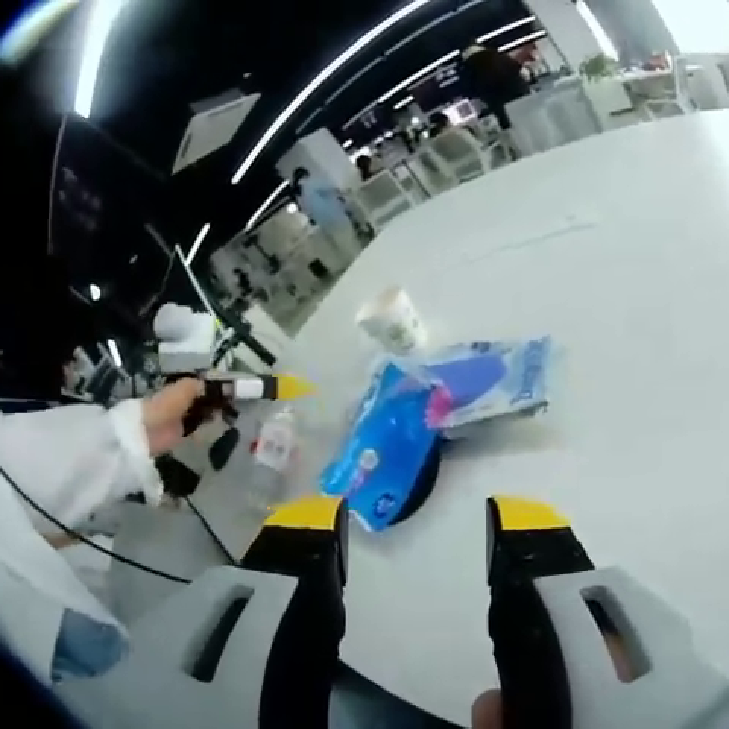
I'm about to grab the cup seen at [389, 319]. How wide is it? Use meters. 0.061 meters
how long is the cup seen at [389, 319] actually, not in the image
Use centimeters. 8.7 centimeters
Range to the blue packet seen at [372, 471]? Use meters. 0.262 meters
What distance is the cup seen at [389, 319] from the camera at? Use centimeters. 38.6 centimeters
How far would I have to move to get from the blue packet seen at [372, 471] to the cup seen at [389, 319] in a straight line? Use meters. 0.189 meters
